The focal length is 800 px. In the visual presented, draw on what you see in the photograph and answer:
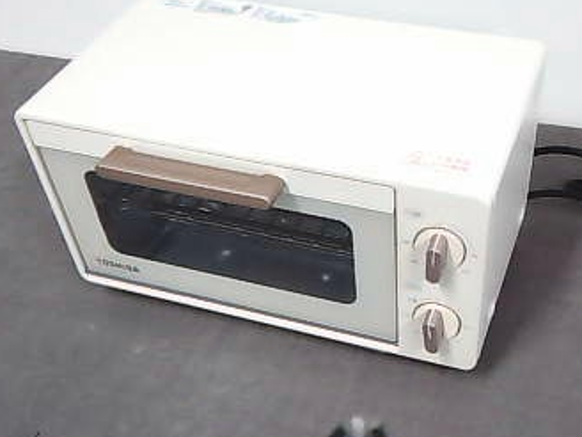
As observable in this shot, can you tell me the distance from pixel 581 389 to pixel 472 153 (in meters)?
0.23

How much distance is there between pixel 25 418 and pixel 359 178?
0.34m

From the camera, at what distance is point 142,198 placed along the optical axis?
64.1 cm

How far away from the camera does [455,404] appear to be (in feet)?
2.06

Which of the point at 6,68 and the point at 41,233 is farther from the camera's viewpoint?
the point at 6,68

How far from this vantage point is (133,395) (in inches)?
26.16

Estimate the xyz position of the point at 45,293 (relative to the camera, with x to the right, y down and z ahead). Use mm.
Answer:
(-227, 71, 765)

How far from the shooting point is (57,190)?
67.5cm

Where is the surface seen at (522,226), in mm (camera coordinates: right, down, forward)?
(230, 7, 780)

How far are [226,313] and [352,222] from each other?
0.21m

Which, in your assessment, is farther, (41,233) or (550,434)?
(41,233)

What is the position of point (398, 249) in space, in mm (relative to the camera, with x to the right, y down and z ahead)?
(76, 22, 562)

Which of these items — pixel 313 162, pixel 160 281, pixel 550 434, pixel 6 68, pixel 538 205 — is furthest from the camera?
pixel 6 68

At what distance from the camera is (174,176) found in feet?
1.89

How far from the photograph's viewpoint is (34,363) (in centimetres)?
70.0

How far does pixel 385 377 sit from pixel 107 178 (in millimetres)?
270

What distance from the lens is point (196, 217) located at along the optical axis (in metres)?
0.63

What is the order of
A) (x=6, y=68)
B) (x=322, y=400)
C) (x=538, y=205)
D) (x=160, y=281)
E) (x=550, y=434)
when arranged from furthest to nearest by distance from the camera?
(x=6, y=68) > (x=538, y=205) > (x=160, y=281) > (x=322, y=400) > (x=550, y=434)

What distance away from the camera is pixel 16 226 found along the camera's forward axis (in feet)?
2.76

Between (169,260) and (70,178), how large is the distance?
100 mm

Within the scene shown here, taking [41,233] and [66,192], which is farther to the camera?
[41,233]

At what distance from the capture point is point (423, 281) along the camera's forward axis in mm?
569

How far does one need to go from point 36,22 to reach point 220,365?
23.55 inches
